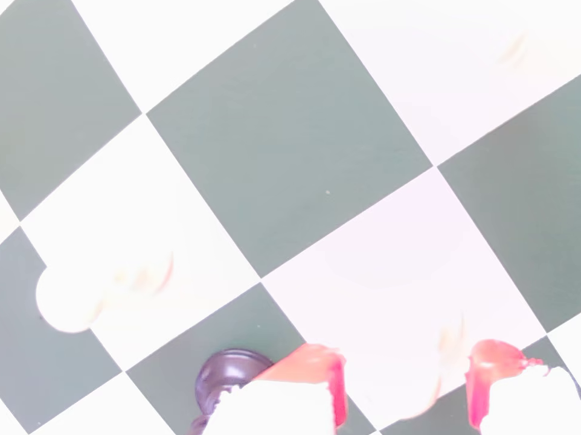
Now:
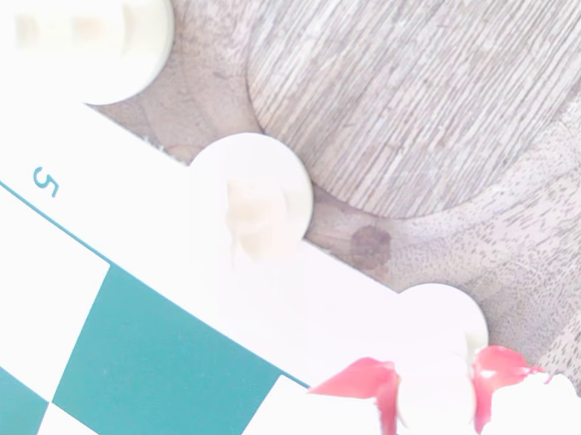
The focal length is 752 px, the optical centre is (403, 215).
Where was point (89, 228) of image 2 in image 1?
out of view
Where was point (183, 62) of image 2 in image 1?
out of view
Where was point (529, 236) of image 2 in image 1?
out of view
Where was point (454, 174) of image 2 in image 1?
out of view
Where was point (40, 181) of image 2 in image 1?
out of view
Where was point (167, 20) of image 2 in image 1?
out of view
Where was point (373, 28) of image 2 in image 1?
out of view
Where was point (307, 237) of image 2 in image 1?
out of view
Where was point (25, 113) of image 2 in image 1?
out of view
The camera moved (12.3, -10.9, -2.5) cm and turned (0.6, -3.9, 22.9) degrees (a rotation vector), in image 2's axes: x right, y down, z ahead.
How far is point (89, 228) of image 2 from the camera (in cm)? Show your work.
Match in image 1: out of view, so can't triangulate
Depth: about 12.4 cm
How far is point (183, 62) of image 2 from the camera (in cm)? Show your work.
Match in image 1: out of view, so can't triangulate
Depth: about 11.8 cm
